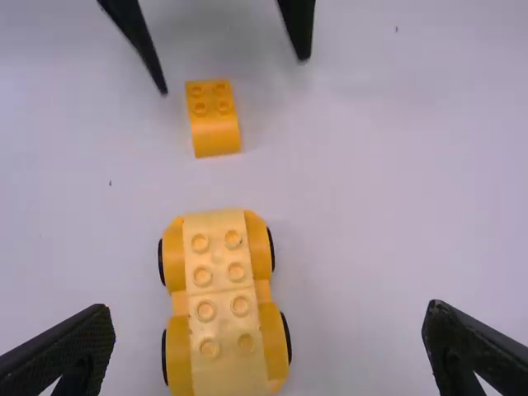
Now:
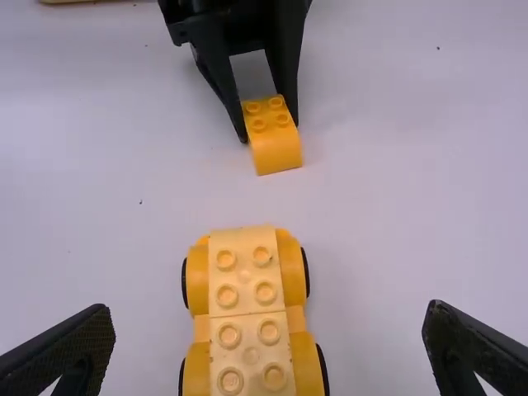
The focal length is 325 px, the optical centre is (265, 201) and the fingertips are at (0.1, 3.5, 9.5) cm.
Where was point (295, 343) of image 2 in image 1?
[263, 313]
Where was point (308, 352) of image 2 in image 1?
[274, 320]
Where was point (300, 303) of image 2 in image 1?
[267, 277]
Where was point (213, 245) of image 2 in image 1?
[187, 230]
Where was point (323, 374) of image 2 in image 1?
[287, 337]
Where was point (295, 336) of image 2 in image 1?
[263, 307]
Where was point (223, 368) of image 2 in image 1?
[202, 338]
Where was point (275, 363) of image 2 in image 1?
[247, 332]
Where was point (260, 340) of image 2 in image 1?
[232, 313]
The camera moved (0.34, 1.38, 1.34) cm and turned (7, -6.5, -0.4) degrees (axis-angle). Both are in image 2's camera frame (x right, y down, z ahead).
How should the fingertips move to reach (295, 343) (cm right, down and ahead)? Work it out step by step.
Same point in image 1: (263, 313)
Lens distortion: small
Corrected for the turn = (263, 313) rotated by (-7, 6.5, 0.4) degrees = (300, 361)
Disparity in y = 361 - 343 = 18 px
Pixels from centre = 361 - 201 = 160 px
Depth = (focal length · move down - pixels from centre · move ahead) / disparity = (325 · 1.38 - 160 · 1.34) / 18 = (448.5 - 214.4) / 18 = 234.1 / 18 = 13.0 cm
Right of the camera = (x - centre x) · depth / focal length = (295 - 265) · 13.0 / 325 = 1.2 cm
Down from the camera = (y - centre y) · depth / focal length = (343 - 201) · 13.0 / 325 = 5.7 cm
From the fingertips = (right, down, depth) - fingertips = (1.2, 5.7, 13.0) - (0.1, 3.5, 9.5) = (1.1, 2.2, 3.5) cm
Would closing now pinch that exact spot? no
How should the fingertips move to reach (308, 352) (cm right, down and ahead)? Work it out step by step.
Same point in image 1: (274, 320)
Lens distortion: small
Corrected for the turn = (274, 320) rotated by (-7, 6.5, 0.4) degrees = (312, 369)
Disparity in y = 369 - 352 = 17 px
Pixels from centre = 369 - 201 = 168 px
Depth = (focal length · move down - pixels from centre · move ahead) / disparity = (325 · 1.38 - 168 · 1.34) / 17 = (448.5 - 225.12) / 17 = 223.38 / 17 = 13.1 cm
Right of the camera = (x - centre x) · depth / focal length = (308 - 265) · 13.1 / 325 = 1.7 cm
Down from the camera = (y - centre y) · depth / focal length = (352 - 201) · 13.1 / 325 = 6.1 cm
From the fingertips = (right, down, depth) - fingertips = (1.7, 6.1, 13.1) - (0.1, 3.5, 9.5) = (1.6, 2.6, 3.6) cm
Would closing now pinch that exact spot? no
